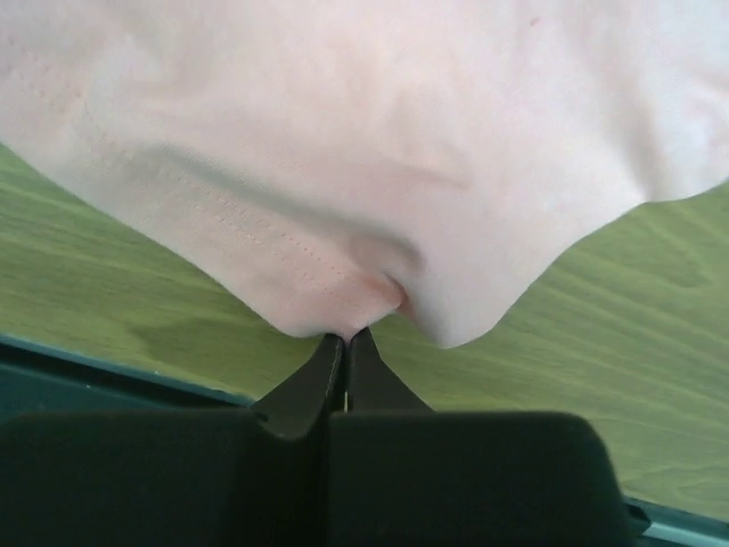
Estimate depth: point (507, 31). Give it in inches. A rough figure will do. Answer: approx. 5 in
What distance separates point (98, 48) from the camera (inches)? A rough figure will do. Answer: approx. 4 in
What depth would a depth sensor at the camera report for point (133, 276) (inches)? A rough figure will do. Answer: approx. 5 in
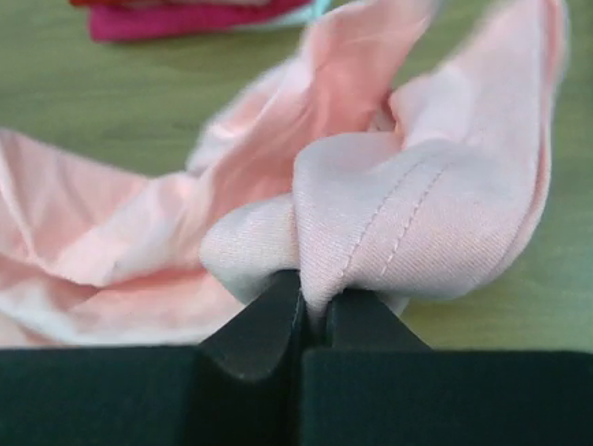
Estimate depth: point (82, 37). Give it in inches. A rough figure will do. Answer: approx. 24 in
What distance separates point (335, 181) from the camera (inches)? A rough figure will do. Answer: approx. 5 in
What depth would a depth sensor at the camera report for point (327, 319) (inches)? A rough figure will do. Answer: approx. 4 in
